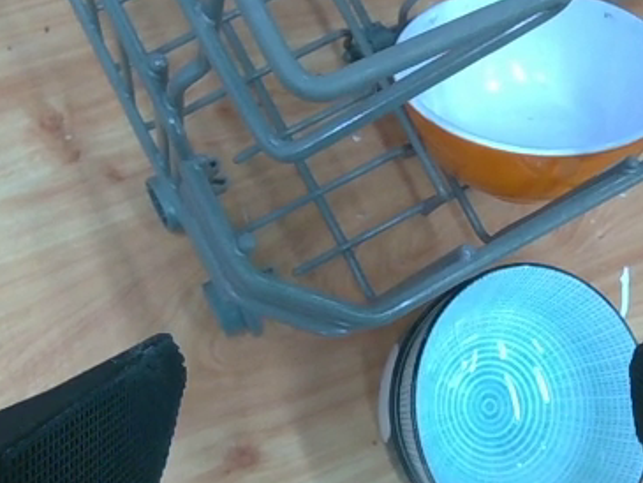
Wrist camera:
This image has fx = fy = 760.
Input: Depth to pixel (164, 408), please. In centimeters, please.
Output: Estimated at 14.1 centimeters.
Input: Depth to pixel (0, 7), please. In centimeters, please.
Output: Estimated at 37.2 centimeters.
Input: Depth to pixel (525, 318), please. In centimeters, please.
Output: Estimated at 32.4 centimeters.
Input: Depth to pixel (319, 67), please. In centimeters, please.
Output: Estimated at 38.8 centimeters.
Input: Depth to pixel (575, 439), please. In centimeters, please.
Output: Estimated at 31.7 centimeters.
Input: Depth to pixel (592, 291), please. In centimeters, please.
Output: Estimated at 30.5 centimeters.
